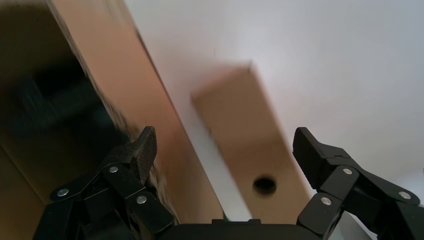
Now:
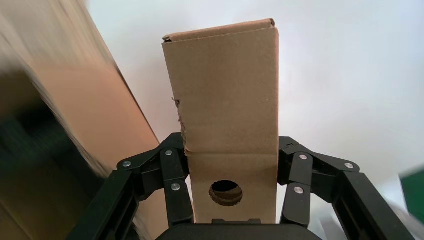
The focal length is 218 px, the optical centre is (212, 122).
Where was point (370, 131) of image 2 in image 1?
[404, 102]
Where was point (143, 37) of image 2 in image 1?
out of view
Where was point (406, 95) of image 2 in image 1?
out of view
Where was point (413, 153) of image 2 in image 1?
out of view
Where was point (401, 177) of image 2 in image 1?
out of view
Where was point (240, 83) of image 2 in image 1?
moved
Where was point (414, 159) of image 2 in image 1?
out of view
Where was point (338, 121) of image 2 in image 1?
[369, 90]
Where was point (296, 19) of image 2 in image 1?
out of view
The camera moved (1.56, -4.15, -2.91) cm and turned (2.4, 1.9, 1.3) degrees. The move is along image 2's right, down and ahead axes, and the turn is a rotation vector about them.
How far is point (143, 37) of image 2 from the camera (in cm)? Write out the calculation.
Same point in image 1: out of view, so can't triangulate
Depth ≈ 32.7 cm
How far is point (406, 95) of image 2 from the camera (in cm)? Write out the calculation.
Same point in image 1: out of view, so can't triangulate
Depth ≈ 38.7 cm
